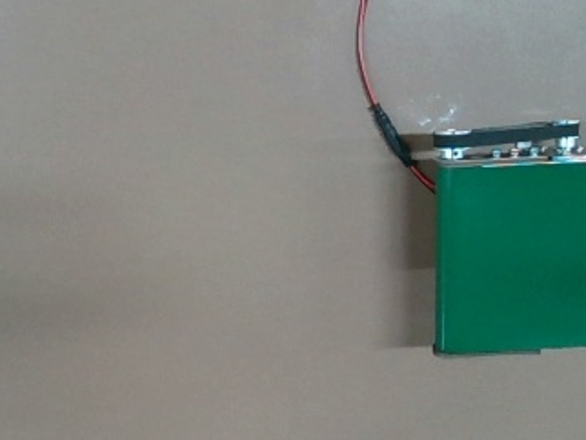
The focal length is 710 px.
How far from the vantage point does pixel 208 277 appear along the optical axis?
2.008 feet

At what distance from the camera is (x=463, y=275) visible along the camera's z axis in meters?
0.563

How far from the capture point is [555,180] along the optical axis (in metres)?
0.553

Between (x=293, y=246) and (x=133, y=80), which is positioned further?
(x=293, y=246)

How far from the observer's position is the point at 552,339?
0.579 meters

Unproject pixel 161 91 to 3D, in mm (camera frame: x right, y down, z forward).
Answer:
(-109, -106, 572)

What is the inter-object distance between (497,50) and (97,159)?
343 mm

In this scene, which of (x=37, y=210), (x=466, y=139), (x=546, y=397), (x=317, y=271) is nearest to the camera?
(x=466, y=139)

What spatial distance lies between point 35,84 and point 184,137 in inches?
5.13

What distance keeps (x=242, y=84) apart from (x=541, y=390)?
38.7cm

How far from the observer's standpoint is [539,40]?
598mm

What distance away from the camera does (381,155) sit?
0.605m

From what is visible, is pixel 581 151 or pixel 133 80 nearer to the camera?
pixel 133 80

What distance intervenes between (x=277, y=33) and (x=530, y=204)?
0.779 feet

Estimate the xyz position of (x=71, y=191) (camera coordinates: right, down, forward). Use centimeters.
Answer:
(-18.8, -2.4, 58.2)

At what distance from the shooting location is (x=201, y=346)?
625 mm

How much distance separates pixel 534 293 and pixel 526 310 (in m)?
0.014

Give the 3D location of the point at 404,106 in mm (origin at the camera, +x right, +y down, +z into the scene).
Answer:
(91, -95, 598)

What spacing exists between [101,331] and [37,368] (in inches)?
2.67

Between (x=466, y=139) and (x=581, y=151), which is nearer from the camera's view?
(x=466, y=139)

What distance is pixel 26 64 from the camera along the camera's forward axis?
55.4 centimetres

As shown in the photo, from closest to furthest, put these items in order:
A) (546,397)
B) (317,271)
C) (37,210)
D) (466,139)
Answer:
(466,139), (37,210), (317,271), (546,397)

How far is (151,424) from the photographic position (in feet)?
2.091
